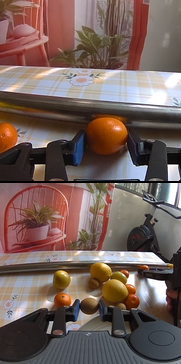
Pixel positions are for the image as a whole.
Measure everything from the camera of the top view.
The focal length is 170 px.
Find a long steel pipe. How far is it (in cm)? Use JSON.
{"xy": [92, 109], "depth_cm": 17.8}
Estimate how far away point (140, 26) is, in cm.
78.2
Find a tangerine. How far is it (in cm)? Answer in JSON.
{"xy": [106, 135], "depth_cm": 13.0}
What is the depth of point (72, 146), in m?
0.10
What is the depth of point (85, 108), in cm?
17.9
